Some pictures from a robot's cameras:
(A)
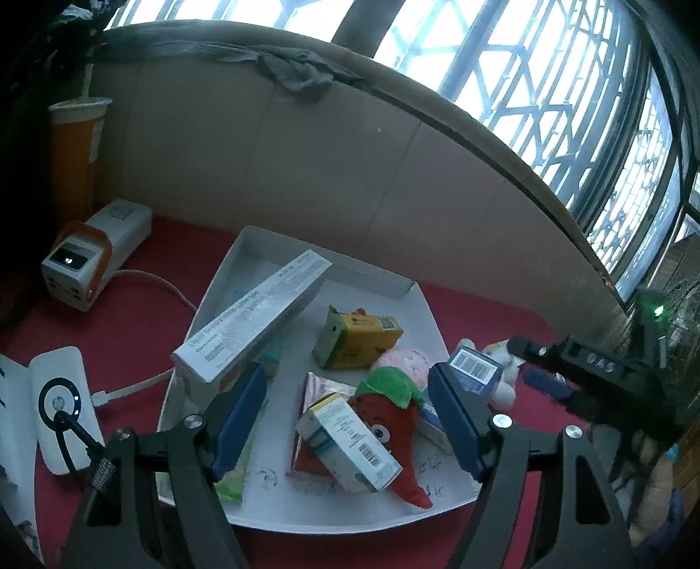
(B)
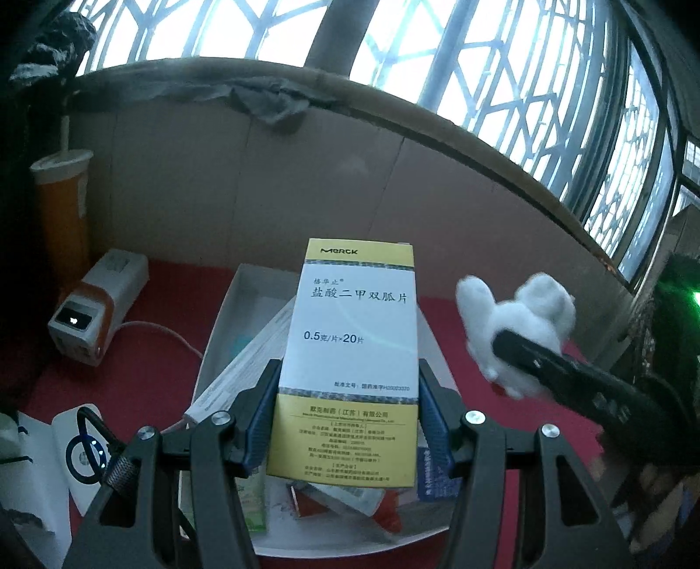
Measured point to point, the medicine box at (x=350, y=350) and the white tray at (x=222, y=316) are 20 centimeters apart.
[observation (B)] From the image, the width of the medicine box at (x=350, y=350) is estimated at 5 centimeters.
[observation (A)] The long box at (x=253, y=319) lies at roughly 17 centimeters from the camera.
